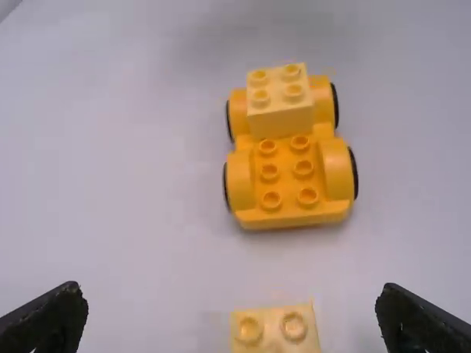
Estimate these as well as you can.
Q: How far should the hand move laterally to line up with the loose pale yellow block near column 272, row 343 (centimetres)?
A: Right: 1.5 cm
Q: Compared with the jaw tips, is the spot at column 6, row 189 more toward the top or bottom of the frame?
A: Top
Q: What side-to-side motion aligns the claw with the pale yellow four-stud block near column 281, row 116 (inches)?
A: Right: 1.0 in
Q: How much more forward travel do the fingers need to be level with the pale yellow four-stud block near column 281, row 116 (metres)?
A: 0.079 m
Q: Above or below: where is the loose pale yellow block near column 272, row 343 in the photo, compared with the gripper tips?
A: Below
